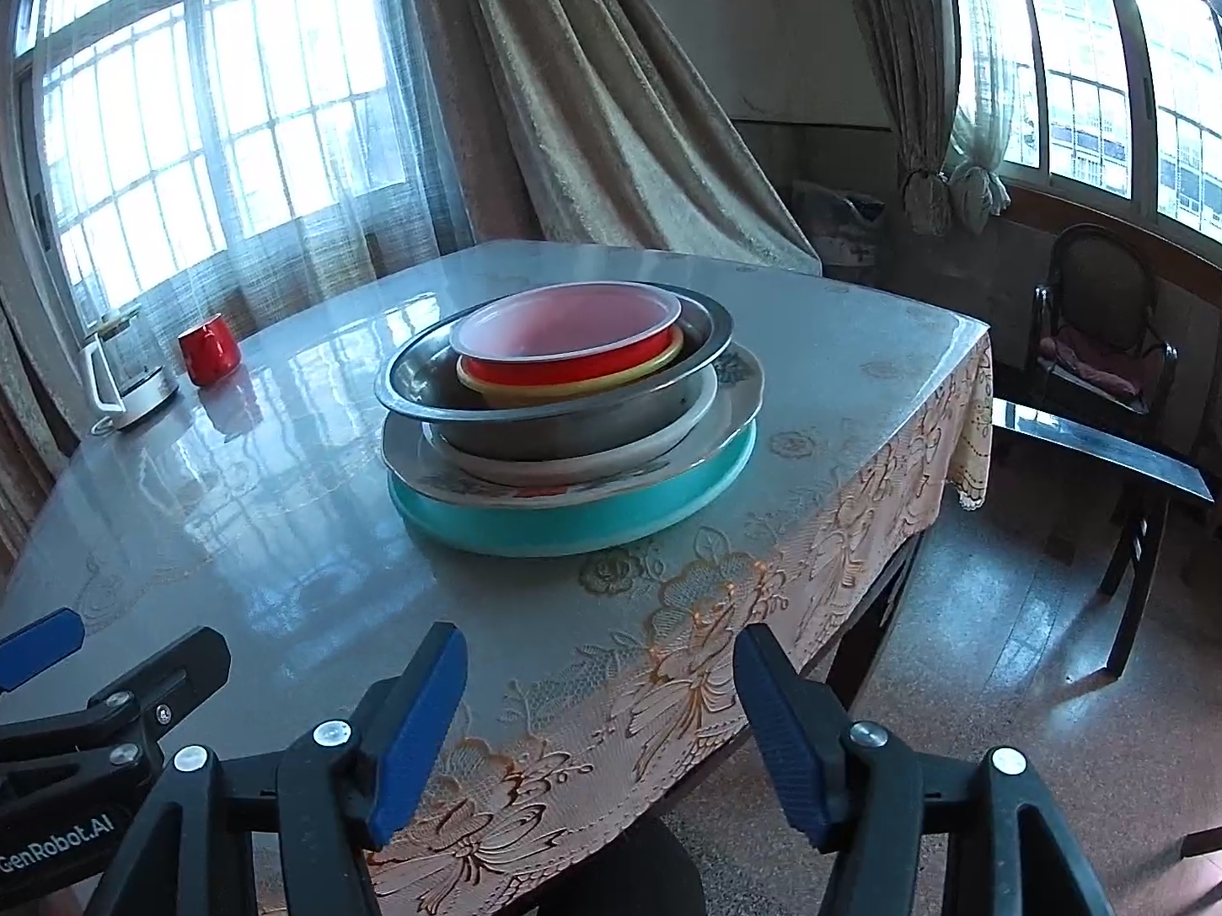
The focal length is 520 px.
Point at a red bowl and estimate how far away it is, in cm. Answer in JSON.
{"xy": [556, 372], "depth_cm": 20.8}
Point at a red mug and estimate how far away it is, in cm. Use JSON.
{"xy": [210, 349], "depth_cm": 55.8}
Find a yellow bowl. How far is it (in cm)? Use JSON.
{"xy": [500, 394], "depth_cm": 22.1}
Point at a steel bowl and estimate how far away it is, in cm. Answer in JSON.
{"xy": [415, 383], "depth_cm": 24.4}
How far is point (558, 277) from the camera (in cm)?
62.2
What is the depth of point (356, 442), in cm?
34.2
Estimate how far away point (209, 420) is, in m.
0.47
